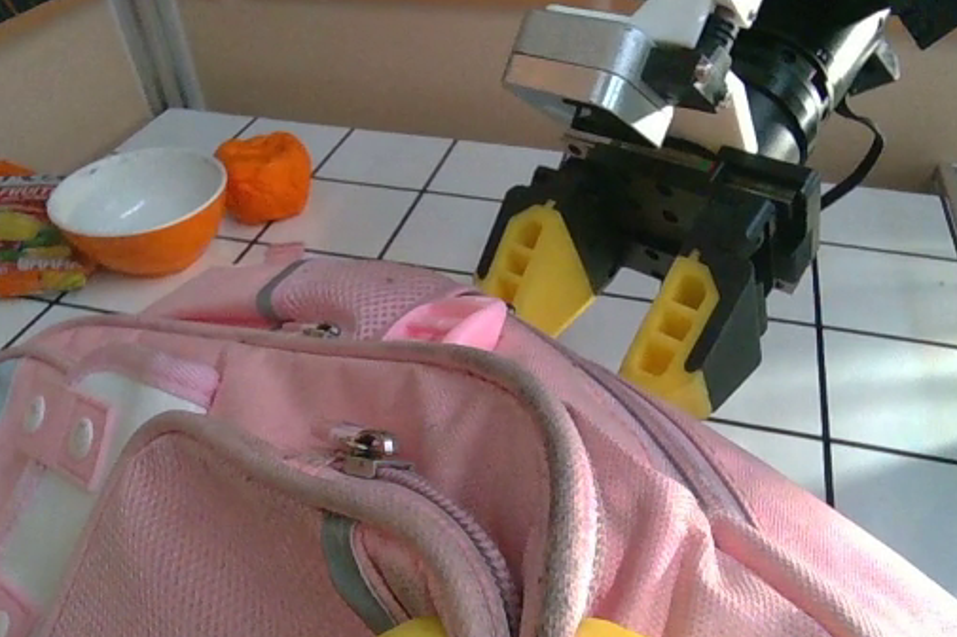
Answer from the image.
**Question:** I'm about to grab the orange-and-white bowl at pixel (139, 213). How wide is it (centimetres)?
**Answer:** 11.3 cm

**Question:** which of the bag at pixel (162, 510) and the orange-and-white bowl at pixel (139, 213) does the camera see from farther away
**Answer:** The orange-and-white bowl is more distant.

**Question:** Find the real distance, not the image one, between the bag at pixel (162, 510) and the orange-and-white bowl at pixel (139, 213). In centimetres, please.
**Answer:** Roughly 48.0 cm.

